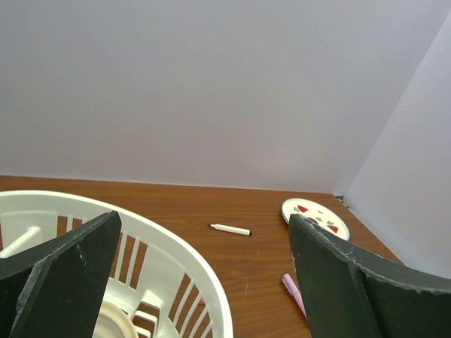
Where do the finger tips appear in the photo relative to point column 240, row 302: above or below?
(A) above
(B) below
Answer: A
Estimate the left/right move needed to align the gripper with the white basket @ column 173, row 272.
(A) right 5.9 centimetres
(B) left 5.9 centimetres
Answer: B
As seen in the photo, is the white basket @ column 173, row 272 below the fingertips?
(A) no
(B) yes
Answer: B
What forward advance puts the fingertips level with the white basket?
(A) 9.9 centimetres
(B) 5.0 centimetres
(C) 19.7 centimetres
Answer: A
